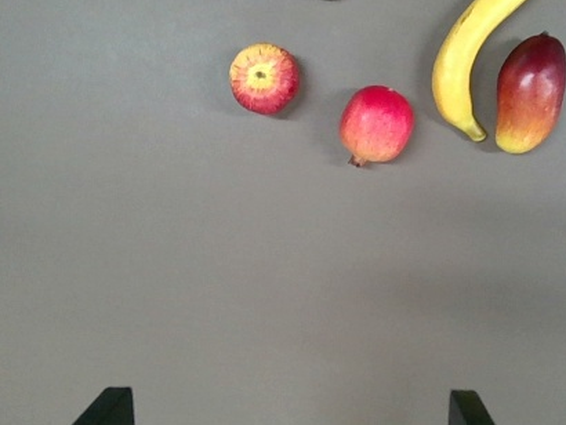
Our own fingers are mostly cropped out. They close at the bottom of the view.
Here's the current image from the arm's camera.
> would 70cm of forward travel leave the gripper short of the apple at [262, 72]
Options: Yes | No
No
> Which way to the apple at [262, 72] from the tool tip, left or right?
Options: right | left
left
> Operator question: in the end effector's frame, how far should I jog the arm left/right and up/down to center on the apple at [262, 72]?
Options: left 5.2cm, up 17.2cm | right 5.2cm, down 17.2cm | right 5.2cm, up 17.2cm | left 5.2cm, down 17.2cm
left 5.2cm, up 17.2cm
